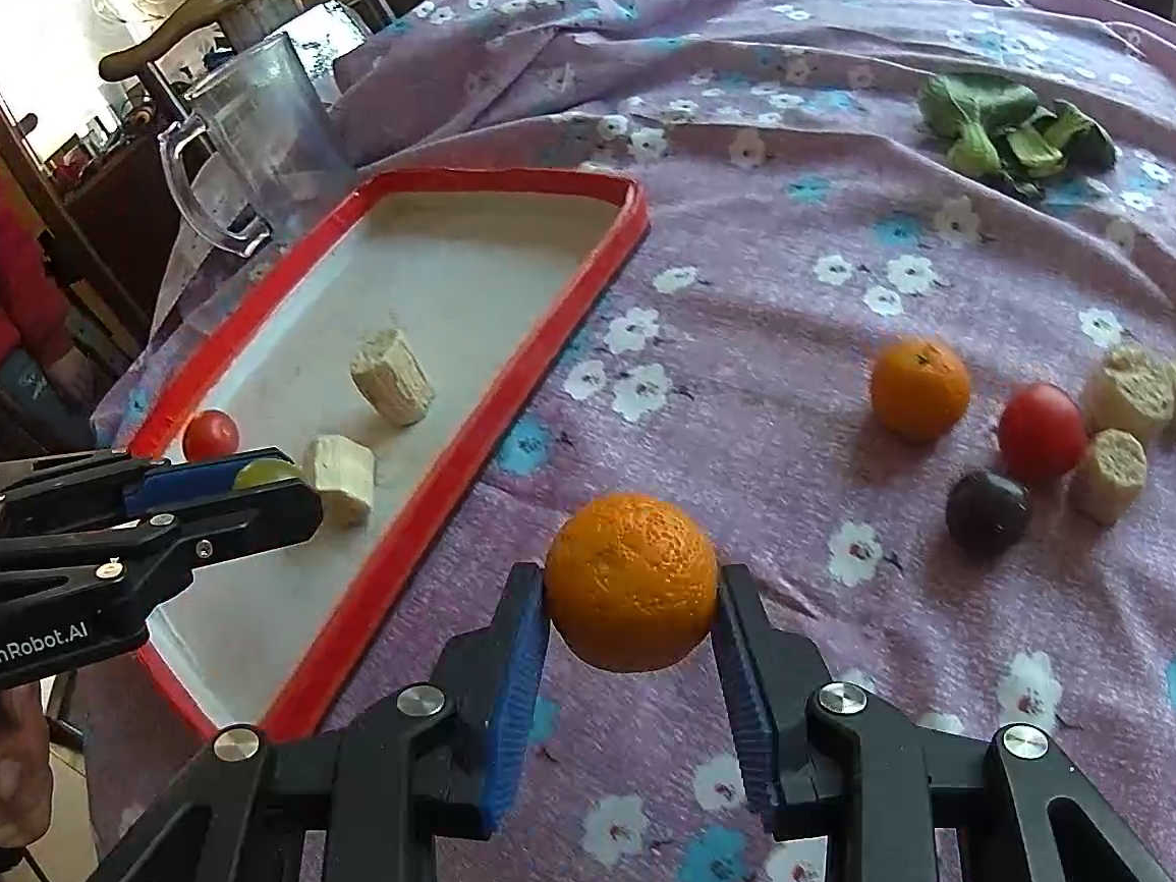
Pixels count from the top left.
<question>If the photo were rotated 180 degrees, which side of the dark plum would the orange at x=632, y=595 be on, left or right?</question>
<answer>Right</answer>
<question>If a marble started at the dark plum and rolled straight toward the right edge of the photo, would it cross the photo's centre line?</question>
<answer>No</answer>
